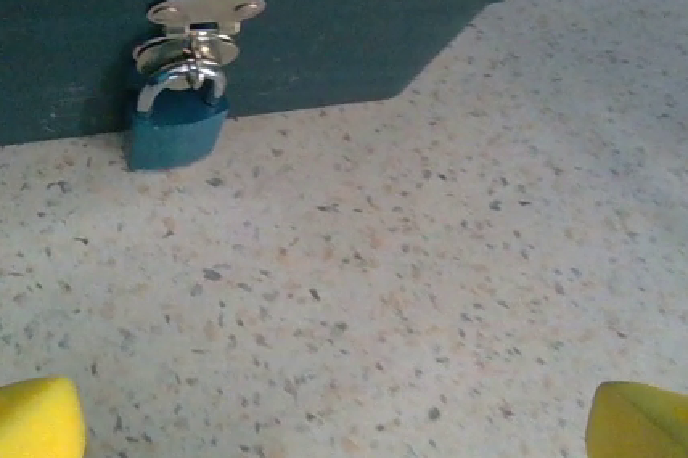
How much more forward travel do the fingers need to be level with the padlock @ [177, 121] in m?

0.074m

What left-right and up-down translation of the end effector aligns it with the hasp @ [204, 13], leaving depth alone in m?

Left 0.026m and up 0.047m

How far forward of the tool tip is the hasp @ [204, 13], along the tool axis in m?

0.056m

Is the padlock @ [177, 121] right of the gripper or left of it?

Left

